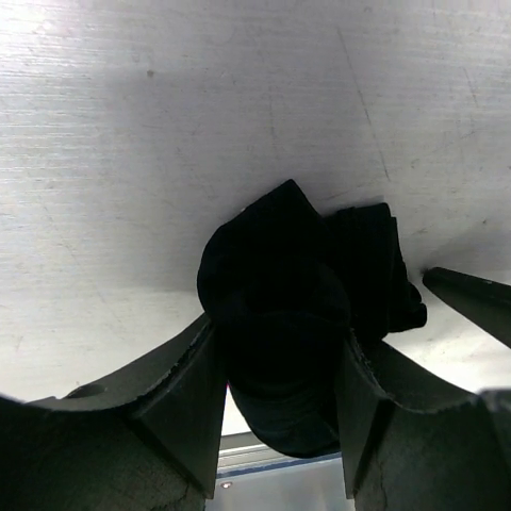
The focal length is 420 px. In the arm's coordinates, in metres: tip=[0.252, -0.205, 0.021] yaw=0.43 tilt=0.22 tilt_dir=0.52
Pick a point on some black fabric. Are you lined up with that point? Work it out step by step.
Black fabric: pixel (292, 277)
Spot straight below the gripper: (283, 308)
Error right in the image ≈ 0.002 m
Error up in the image ≈ 0.029 m
Image right, in the arm's axes = (cos(yaw), sin(yaw)) = (cos(0.43), sin(0.43)) = (0.909, 0.417)
Image up, in the arm's axes = (-sin(yaw), cos(yaw)) = (-0.417, 0.909)
Move = error right × image right + error up × image up = 0.002 × (0.909, 0.417) + 0.029 × (-0.417, 0.909) = (-0.010, 0.027) m
Goal = tip + move = (0.252, -0.205) + (-0.010, 0.027) = (0.242, -0.178) m
Distance to move = √((-0.010)² + 0.027²) = 0.029 m
Lined up (within 0.02 m)? 0.029 ≥ 0.02, so no
